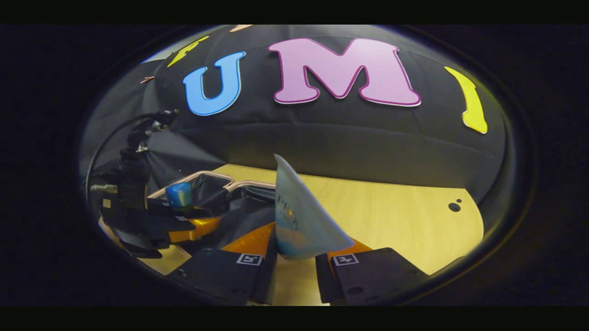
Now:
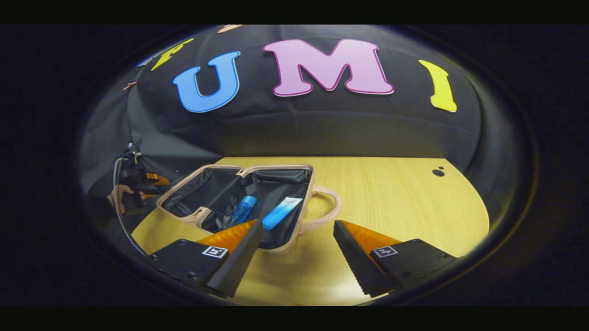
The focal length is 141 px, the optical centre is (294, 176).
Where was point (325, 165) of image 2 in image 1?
[328, 187]
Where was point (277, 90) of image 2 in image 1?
[278, 96]
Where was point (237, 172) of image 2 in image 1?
[226, 184]
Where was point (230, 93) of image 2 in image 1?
[231, 97]
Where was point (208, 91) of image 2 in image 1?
[211, 94]
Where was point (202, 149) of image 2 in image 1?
[207, 153]
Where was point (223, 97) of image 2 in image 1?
[225, 101]
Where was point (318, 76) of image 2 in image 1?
[327, 80]
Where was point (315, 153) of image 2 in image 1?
[320, 172]
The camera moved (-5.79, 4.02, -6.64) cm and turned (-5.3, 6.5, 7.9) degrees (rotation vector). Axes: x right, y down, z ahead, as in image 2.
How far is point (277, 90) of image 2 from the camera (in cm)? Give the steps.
Match in image 1: (278, 96)
Lens distortion: too large to triangulate
Estimated depth: about 34.9 cm
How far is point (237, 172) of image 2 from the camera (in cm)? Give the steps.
Match in image 1: (226, 184)
Lens distortion: too large to triangulate
Estimated depth: about 45.3 cm
